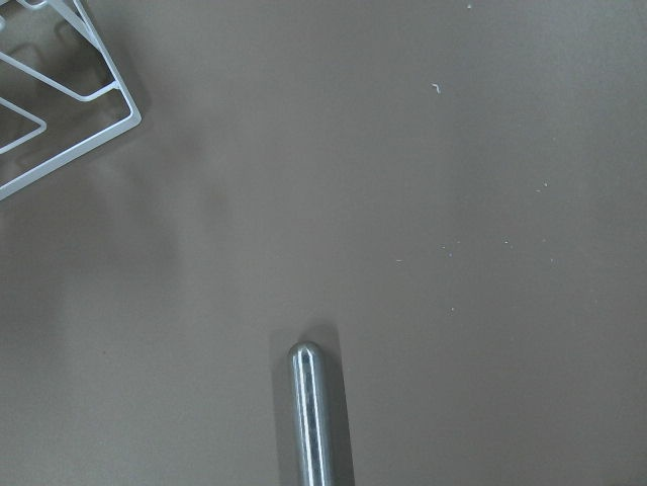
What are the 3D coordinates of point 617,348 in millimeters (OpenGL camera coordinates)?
(199, -70, -318)

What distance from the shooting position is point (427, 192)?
32.7cm

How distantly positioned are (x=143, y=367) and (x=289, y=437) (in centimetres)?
11.1

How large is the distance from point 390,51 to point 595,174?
0.167 m

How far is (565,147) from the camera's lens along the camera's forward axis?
0.326 meters

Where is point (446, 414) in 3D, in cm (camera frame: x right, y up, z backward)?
(8.3, -11.4, -31.8)

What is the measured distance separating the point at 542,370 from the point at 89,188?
13.27 inches

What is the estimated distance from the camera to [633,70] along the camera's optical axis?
0.328 m

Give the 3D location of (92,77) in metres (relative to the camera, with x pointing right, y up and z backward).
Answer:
(-0.164, 0.119, -0.333)

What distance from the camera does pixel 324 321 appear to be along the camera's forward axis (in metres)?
0.323

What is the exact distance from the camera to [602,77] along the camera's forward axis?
0.329m

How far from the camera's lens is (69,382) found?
323mm

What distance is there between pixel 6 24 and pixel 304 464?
0.372 m

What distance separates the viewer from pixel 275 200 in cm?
32.8

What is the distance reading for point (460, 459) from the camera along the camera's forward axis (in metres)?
0.316

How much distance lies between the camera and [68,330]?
0.325 meters

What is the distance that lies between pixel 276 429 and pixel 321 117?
217 mm

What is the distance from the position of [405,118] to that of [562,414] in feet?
0.747
